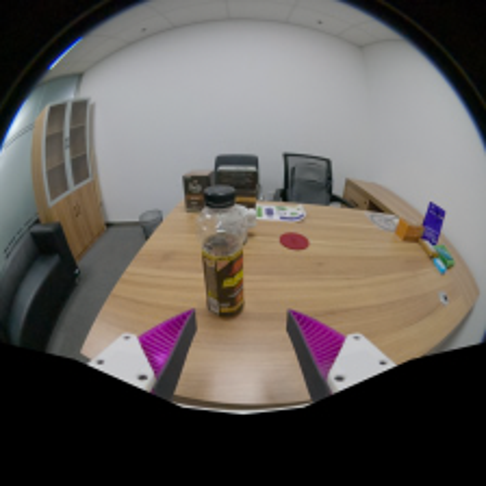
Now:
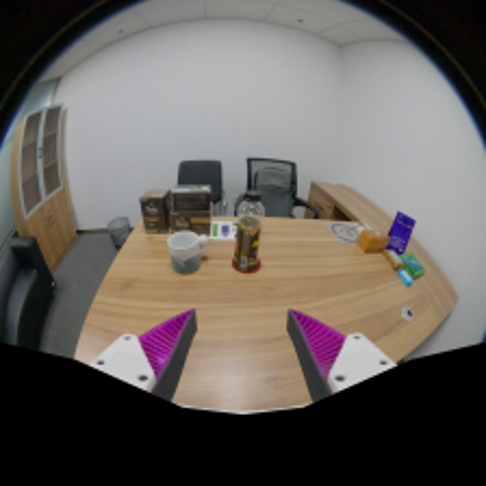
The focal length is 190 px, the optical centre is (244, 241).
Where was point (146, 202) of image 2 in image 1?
[190, 180]
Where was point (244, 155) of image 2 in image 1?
[280, 150]
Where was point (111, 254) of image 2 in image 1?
[142, 246]
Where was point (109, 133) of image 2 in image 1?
[142, 127]
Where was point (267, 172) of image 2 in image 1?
[304, 167]
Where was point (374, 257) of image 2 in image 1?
[411, 245]
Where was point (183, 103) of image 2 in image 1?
[217, 99]
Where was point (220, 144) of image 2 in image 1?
[255, 140]
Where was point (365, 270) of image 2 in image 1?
[405, 255]
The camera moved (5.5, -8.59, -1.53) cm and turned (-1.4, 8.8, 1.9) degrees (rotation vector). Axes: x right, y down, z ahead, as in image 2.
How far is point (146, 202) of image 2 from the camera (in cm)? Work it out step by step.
In image 1: (190, 180)
Lens distortion: too large to triangulate
Depth ≈ 60.6 cm
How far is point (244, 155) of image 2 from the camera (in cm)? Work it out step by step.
In image 1: (280, 150)
Lens distortion: too large to triangulate
Depth ≈ 167.0 cm
